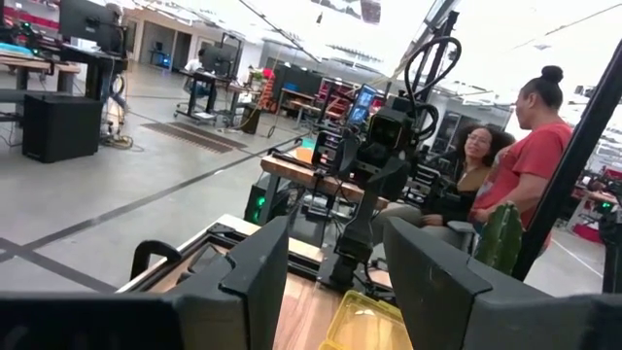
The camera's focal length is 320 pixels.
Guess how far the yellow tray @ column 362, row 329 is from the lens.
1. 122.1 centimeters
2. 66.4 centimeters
2
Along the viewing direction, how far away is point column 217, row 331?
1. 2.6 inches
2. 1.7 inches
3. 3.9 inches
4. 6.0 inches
2
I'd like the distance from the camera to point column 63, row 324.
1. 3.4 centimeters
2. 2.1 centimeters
1
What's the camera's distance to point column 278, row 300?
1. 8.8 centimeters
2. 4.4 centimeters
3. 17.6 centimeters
1
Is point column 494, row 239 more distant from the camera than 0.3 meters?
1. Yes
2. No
1
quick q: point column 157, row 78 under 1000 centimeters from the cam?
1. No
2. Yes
2
